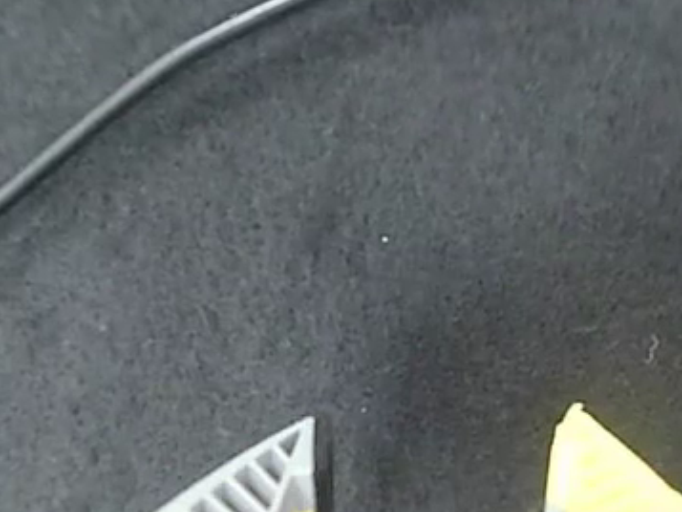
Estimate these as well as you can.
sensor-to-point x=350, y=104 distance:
5.2 inches
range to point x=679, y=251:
5.2 inches
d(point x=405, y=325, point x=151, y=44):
2.2 inches
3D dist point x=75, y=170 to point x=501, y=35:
2.6 inches
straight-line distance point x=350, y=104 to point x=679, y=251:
2.2 inches
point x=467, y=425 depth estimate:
5.4 inches
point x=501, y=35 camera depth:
5.1 inches
